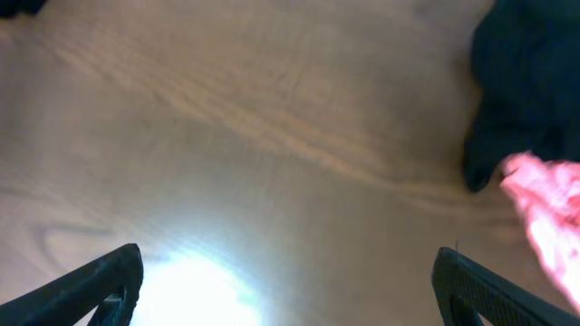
Q1. depth from camera for the point at (553,54)
In centimeters, please. Reply in plain English.
A1. Maybe 33 cm.

Q2. The point at (486,223) from the point at (215,289), distance (centimeters)? Reply in plain English.
A2. It's about 33 cm.

Q3. Can you measure the point at (533,241) to the point at (565,89) (centimeters)? Reply in plain English.
A3. The distance is about 17 cm.

Q4. Can you tell how far the point at (276,225) is from the camera (centimeters)? Reply in plain English.
A4. It's roughly 36 cm from the lens.

Q5. The point at (486,223) — depth (centimeters)? Reply in plain English.
A5. I'd say 35 cm.

Q6. From where this photo was taken, how far away is the point at (65,100) (centimeters)? Reply in plain English.
A6. It's about 41 cm away.

